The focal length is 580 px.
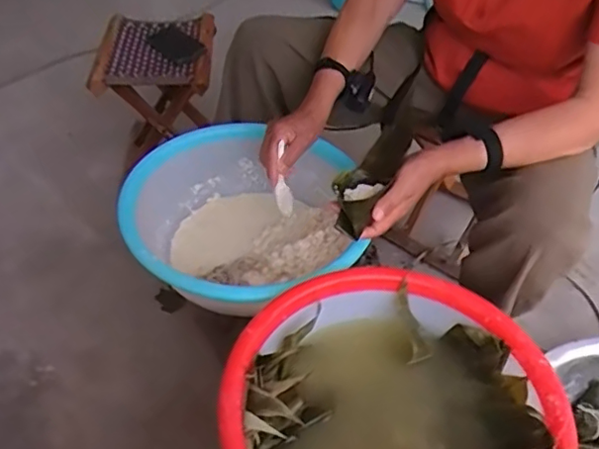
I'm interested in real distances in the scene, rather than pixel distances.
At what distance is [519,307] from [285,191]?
15.06 inches

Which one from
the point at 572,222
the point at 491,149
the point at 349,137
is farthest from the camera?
the point at 349,137

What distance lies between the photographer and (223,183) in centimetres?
103.5

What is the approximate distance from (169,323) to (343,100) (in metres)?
0.59

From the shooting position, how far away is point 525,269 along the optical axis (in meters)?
0.70

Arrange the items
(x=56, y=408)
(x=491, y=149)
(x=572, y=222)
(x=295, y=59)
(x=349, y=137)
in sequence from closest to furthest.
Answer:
(x=572, y=222) < (x=491, y=149) < (x=295, y=59) < (x=56, y=408) < (x=349, y=137)

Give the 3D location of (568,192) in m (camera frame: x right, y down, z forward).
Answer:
(0.297, -0.035, 0.644)

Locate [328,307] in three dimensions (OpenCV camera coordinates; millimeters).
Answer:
(37, 106, 746)

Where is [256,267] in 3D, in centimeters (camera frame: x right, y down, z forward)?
(-6.6, 6.6, 89.9)

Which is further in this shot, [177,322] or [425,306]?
[177,322]

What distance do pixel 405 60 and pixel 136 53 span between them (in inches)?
25.66

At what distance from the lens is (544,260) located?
2.276 ft

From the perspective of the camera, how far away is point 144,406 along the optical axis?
1094 millimetres

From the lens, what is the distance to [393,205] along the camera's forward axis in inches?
28.84

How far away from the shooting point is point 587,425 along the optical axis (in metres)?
0.86

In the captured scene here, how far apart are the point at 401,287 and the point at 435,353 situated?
0.302 feet

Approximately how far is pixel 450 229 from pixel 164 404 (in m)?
0.71

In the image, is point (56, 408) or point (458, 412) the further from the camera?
point (56, 408)

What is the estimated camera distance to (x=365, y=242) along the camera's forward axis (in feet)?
2.65

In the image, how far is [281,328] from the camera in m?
0.71

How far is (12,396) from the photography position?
3.487 feet

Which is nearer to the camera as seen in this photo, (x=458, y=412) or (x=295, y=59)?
(x=458, y=412)

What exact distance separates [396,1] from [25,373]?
0.92 meters
